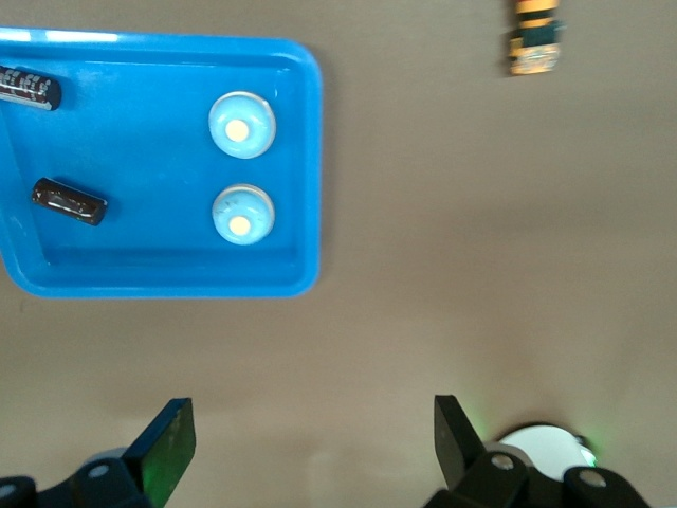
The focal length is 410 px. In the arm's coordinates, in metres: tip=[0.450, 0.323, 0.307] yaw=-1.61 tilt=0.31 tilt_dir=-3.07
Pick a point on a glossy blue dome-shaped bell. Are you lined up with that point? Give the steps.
Glossy blue dome-shaped bell: at (243, 127)
Spot straight below the gripper: (317, 201)
Gap right in the picture ~ -0.065 m
Gap up in the picture ~ 0.076 m
Picture right, in the arm's axes = (cos(yaw), sin(yaw)) = (cos(-1.61), sin(-1.61)) = (-0.039, -0.999)
Picture up, in the arm's axes = (-sin(yaw), cos(yaw)) = (0.999, -0.039)
Move = gap right * picture right + gap up * picture up = -0.065 * (-0.039, -0.999) + 0.076 * (0.999, -0.039) = (0.078, 0.062) m
New position = tip + move = (0.450, 0.323) + (0.078, 0.062) = (0.528, 0.385) m
Length of the move = sqrt(0.078**2 + 0.062**2) = 0.100 m
Lined up (within 0.02 m)? 0.100 >= 0.02, so no
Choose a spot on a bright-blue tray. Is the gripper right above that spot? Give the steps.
Bright-blue tray: at (125, 138)
Spot straight below the gripper: (317, 201)
Gap right in the picture ~ -0.194 m
Gap up in the picture ~ 0.062 m
Picture right, in the arm's axes = (cos(yaw), sin(yaw)) = (cos(-1.61), sin(-1.61)) = (-0.039, -0.999)
Picture up, in the arm's axes = (-sin(yaw), cos(yaw)) = (0.999, -0.039)
Move = gap right * picture right + gap up * picture up = -0.194 * (-0.039, -0.999) + 0.062 * (0.999, -0.039) = (0.070, 0.191) m
New position = tip + move = (0.450, 0.323) + (0.070, 0.191) = (0.520, 0.514) m
Length of the move = sqrt(0.070**2 + 0.191**2) = 0.203 m
Lined up (within 0.02 m)? 0.203 >= 0.02, so no
